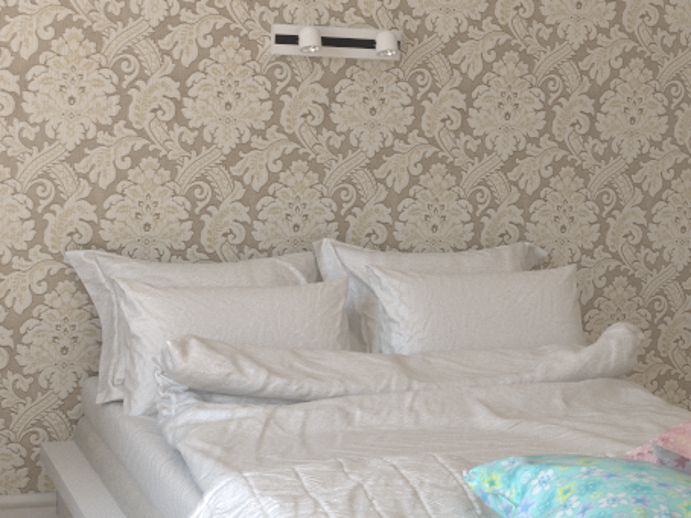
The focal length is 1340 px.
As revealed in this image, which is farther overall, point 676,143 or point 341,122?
point 676,143

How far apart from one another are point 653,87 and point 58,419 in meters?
1.76

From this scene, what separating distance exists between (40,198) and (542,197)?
1298 mm

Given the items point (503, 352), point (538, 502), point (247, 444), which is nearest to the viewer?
point (538, 502)

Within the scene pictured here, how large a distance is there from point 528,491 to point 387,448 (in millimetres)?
608

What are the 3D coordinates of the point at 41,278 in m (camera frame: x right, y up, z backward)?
(-0.69, -0.04, -3.04)

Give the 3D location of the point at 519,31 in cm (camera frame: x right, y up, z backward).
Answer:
(44, 58, -341)

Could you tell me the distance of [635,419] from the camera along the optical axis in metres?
2.75

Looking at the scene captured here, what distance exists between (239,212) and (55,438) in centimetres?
68

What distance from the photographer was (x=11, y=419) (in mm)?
3063

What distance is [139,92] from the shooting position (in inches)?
121

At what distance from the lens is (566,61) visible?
347 cm

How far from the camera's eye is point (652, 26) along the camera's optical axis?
140 inches

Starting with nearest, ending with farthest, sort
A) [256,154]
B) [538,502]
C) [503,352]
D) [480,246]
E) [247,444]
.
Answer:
[538,502] → [247,444] → [503,352] → [256,154] → [480,246]

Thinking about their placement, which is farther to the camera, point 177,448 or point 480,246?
point 480,246

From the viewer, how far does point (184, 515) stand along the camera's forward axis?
2291 mm

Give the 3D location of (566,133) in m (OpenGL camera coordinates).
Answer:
(0.57, 0.33, -3.50)

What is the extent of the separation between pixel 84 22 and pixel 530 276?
1.20 metres

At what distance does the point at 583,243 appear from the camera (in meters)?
3.57

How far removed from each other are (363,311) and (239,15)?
75cm

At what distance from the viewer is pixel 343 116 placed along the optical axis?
3.26m

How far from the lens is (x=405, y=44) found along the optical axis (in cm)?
330

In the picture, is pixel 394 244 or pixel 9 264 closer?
pixel 9 264
